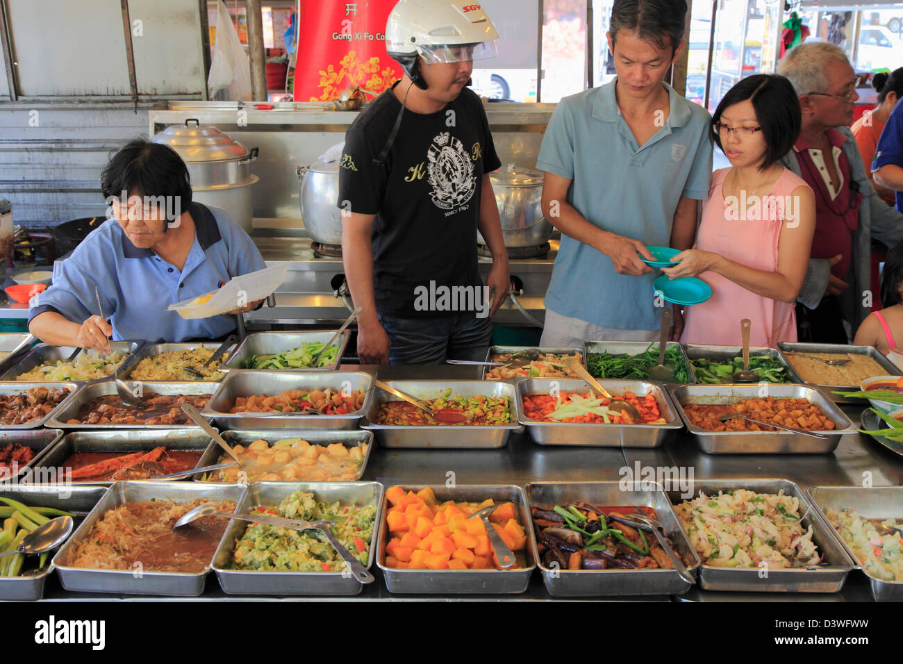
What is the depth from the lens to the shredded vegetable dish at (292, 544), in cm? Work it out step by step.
Edges: (236, 540), (370, 543)
True span across the view: about 29.6 cm
Span in the image = sqrt((370 - 236)^2 + (543 - 540)^2) = 134 px
Focal length: about 690 px
Distance = focal length * true span / span in the image = 690 * 29.6 / 134 = 152.4 cm
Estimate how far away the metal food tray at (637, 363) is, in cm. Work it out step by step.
Edges: (584, 358), (688, 365)
True span across the view: about 37.8 cm
Span in the image = sqrt((688 - 584)^2 + (365 - 358)^2) = 104 px
Distance = focal length * true span / span in the image = 690 * 37.8 / 104 = 250.8 cm
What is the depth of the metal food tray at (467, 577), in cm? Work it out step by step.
Edges: (377, 547), (536, 547)
True span across the view: about 31.9 cm
Span in the image = 536 - 377 = 159 px
Distance = focal length * true span / span in the image = 690 * 31.9 / 159 = 138.4 cm
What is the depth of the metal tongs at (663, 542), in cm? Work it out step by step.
Edges: (611, 513), (694, 584)
True span across the view: about 24.9 cm
Span in the image = sqrt((694 - 611)^2 + (584 - 513)^2) = 109 px
Distance = focal length * true span / span in the image = 690 * 24.9 / 109 = 157.6 cm
